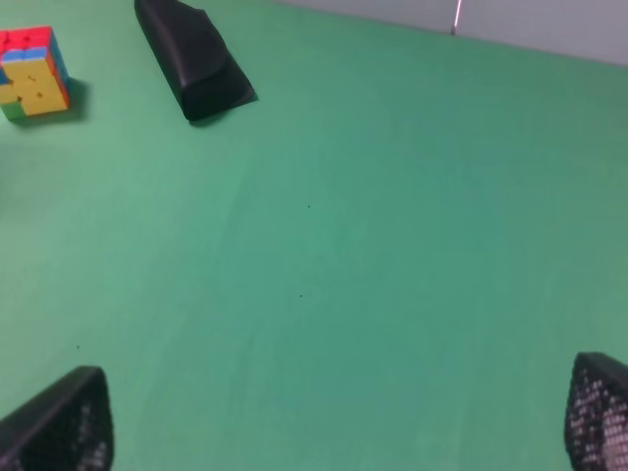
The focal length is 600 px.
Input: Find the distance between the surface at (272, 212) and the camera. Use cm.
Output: 47.7
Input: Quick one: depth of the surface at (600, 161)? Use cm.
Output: 51.6
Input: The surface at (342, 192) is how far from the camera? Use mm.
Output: 491
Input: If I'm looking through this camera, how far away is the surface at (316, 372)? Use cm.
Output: 38.6
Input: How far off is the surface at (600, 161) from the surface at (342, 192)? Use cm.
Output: 22.4
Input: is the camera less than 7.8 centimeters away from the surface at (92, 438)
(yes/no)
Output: no
